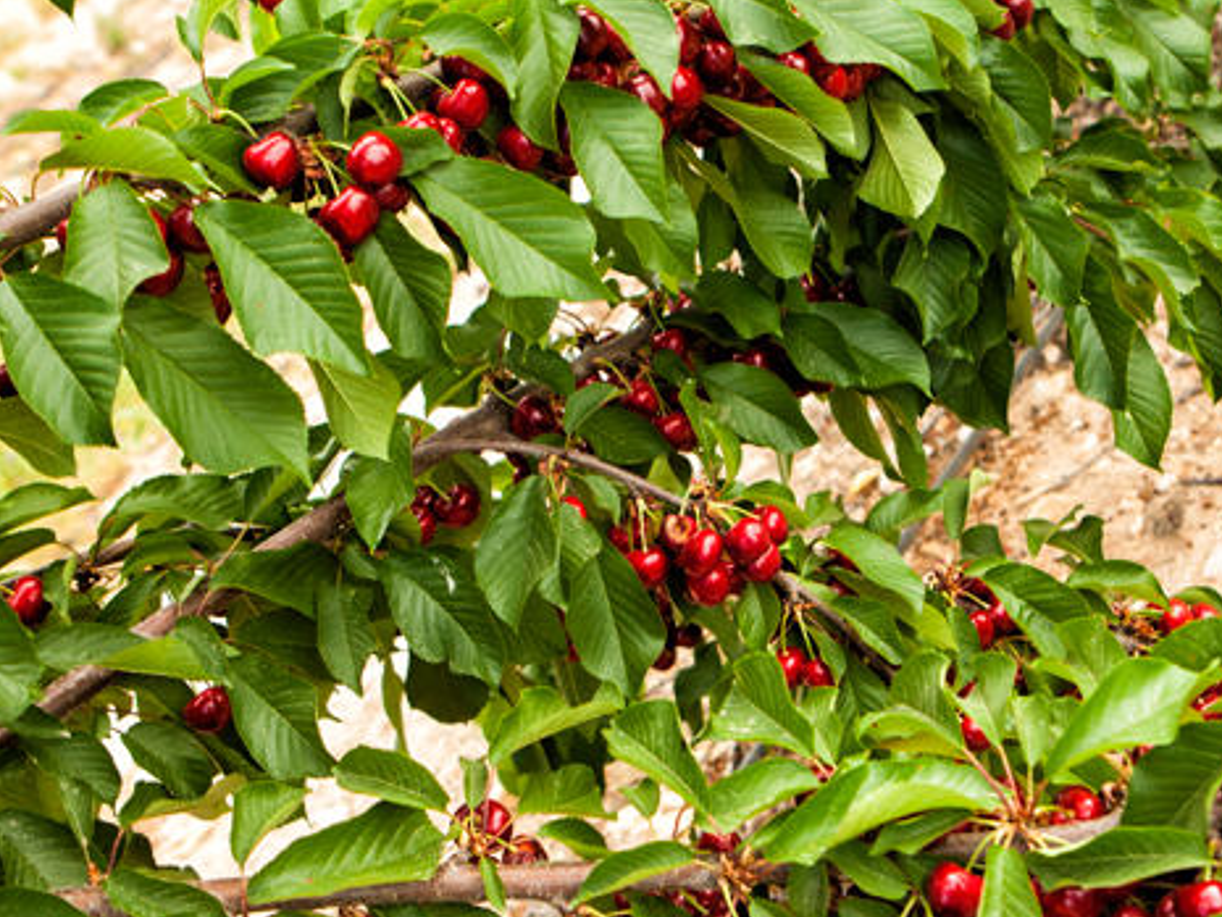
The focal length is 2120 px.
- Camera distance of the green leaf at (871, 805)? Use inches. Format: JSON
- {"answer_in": 37.5}
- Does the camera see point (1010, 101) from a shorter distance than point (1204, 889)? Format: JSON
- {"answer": false}
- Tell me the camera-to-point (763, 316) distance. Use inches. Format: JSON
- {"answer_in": 47.9}
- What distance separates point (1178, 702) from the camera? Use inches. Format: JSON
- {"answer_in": 37.5}
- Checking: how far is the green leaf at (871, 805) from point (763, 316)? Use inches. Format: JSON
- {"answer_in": 14.1}
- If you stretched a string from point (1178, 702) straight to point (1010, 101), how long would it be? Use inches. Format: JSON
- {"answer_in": 15.1}
